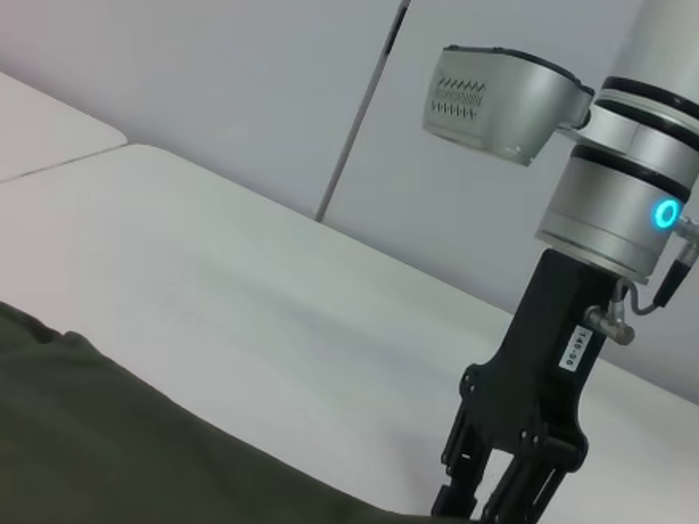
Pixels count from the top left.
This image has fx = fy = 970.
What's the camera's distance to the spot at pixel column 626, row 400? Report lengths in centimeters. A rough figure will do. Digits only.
75
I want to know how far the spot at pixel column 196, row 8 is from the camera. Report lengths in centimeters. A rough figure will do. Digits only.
83
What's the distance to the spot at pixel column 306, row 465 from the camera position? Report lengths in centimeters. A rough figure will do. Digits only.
51
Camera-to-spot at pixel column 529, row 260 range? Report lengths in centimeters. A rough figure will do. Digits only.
82
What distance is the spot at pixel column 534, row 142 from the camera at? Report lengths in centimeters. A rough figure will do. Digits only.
40
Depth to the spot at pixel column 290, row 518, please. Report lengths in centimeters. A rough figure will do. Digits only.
45
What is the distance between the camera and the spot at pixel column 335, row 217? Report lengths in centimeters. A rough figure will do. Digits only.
85
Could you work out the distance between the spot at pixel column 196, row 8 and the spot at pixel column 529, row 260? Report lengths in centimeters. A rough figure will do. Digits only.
36
